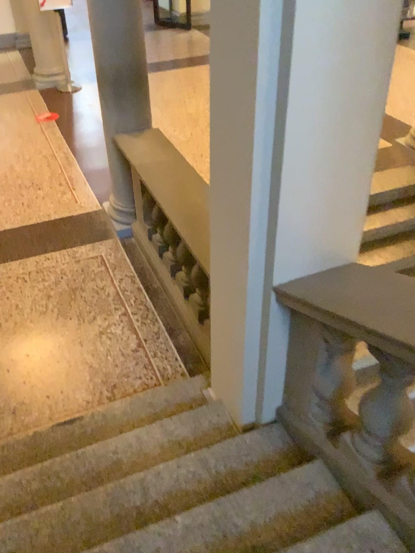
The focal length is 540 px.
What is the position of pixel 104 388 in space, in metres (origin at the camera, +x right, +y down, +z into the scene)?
(-0.63, 0.69, 3.28)

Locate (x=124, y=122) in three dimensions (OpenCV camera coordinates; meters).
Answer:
(-0.64, -1.20, 4.19)

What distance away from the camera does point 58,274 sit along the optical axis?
4.23 metres

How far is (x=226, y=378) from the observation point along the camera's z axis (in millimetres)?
2614

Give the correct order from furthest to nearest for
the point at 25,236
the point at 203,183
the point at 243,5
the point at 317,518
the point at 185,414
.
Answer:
the point at 25,236
the point at 203,183
the point at 185,414
the point at 317,518
the point at 243,5

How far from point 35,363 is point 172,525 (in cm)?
184

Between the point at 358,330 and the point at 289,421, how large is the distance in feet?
3.00

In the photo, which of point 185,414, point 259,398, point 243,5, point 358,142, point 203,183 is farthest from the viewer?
point 203,183

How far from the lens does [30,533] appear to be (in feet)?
6.81

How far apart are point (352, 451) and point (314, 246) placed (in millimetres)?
805

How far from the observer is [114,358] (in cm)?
349

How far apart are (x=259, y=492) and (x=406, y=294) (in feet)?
3.18

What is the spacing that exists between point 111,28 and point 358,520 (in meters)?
3.51

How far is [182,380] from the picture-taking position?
3.28 m

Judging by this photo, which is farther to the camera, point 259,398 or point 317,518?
point 259,398

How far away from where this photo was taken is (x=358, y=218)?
1.93 m

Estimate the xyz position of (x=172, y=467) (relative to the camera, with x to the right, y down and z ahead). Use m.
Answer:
(-0.15, 0.84, 2.35)

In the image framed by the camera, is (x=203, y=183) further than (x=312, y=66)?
Yes

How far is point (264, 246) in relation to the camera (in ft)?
6.38

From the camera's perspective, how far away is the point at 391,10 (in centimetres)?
161

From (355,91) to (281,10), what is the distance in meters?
0.34

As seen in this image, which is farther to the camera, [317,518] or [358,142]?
[317,518]

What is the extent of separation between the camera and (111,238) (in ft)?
15.2
